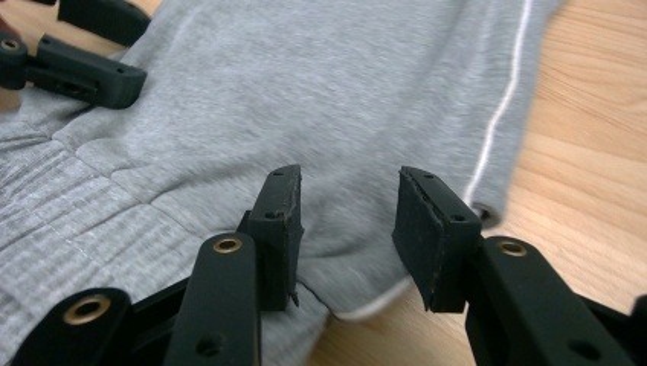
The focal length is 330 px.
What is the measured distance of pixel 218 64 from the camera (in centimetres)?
16.9

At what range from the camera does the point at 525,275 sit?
0.201ft

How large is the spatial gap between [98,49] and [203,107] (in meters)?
0.10

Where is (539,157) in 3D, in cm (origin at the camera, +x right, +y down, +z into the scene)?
(9.6, -1.1, 14.6)

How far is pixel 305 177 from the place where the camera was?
0.13m

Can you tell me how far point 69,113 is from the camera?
0.14m

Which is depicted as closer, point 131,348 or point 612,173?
point 131,348

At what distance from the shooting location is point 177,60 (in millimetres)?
173

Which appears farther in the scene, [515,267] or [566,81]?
[566,81]

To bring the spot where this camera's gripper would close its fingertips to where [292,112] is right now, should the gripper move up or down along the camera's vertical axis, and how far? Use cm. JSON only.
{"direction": "up", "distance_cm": 3.8}

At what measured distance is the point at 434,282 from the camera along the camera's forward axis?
7.4 centimetres

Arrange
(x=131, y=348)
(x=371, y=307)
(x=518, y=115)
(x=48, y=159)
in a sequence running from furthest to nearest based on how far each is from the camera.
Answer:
(x=518, y=115) → (x=48, y=159) → (x=371, y=307) → (x=131, y=348)

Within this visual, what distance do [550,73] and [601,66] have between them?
28 mm

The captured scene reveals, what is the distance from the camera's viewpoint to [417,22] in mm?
177

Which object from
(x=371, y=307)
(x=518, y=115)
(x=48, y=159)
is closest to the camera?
(x=371, y=307)

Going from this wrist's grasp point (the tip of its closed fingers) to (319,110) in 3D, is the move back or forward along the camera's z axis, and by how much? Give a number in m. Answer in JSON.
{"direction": "forward", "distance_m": 0.037}

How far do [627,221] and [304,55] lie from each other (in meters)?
0.16

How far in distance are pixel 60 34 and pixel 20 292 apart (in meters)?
0.18

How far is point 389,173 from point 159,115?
10.9 cm

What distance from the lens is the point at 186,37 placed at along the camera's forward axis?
179mm

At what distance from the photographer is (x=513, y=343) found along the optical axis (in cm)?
5.2

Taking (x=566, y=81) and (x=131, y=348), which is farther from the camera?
(x=566, y=81)

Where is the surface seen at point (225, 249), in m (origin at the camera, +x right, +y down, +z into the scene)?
(-0.021, 0.014, 0.070)

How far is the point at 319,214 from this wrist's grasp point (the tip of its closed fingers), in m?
0.01

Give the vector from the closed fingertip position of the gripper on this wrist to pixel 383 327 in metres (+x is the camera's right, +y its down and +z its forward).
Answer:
(0.012, 0.044, 0.004)

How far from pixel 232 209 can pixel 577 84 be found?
176mm

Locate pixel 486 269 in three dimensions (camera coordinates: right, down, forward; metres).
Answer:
(0.032, 0.017, 0.066)
